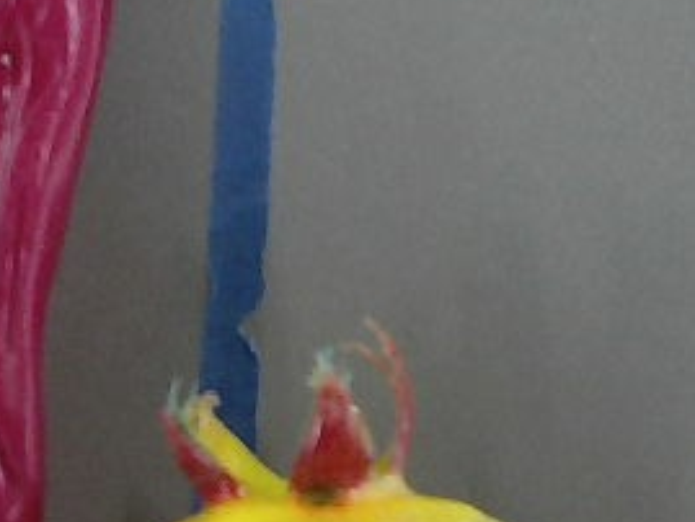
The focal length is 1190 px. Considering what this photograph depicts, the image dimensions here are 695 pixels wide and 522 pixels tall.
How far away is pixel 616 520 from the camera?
0.200 m

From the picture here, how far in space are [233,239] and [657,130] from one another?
0.074m

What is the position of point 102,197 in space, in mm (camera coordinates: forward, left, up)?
(199, 41, 11)

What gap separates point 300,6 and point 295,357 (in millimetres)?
60

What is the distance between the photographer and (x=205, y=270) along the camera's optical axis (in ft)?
0.652

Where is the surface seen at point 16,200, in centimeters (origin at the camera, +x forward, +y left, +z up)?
(16.7, 4.7, 0.8)

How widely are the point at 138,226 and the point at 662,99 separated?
3.62 inches

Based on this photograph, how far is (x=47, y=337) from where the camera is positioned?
19.5cm

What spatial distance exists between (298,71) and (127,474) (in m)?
0.073

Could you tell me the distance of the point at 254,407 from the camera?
0.646 ft

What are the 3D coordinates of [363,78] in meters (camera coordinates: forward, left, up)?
(0.205, -0.003, 0.031)

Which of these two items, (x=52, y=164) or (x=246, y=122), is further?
(x=246, y=122)

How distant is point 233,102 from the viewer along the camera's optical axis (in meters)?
0.202

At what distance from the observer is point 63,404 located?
19.4 centimetres

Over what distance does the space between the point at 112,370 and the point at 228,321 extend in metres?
0.021

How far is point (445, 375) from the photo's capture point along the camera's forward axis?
200mm

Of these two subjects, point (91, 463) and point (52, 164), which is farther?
point (91, 463)

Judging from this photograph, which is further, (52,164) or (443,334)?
(443,334)

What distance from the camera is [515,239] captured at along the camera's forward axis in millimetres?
204

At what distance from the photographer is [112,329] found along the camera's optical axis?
196 millimetres
